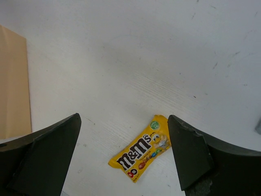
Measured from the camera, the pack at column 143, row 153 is 11 inches away.
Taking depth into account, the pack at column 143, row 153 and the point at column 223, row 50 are 9 inches apart.
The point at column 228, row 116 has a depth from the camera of 11 inches.
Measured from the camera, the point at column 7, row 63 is 11 inches away.
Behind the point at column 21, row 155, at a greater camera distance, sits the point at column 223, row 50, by 9 inches.
